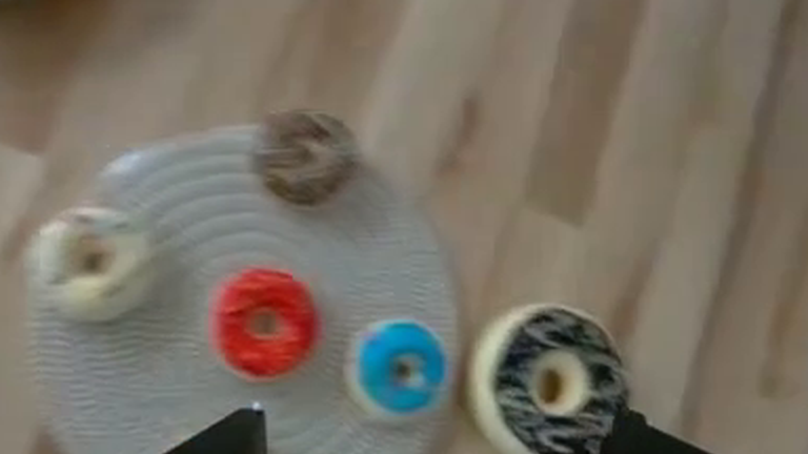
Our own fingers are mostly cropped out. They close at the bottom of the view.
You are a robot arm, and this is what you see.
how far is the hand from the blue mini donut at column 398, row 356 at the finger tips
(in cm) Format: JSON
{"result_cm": 21.8}

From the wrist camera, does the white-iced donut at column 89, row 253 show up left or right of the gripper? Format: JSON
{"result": "left"}

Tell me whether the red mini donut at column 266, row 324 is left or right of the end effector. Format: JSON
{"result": "left"}

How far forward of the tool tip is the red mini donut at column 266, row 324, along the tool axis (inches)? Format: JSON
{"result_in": 7.8}

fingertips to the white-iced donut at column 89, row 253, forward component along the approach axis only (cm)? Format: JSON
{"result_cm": 19.2}

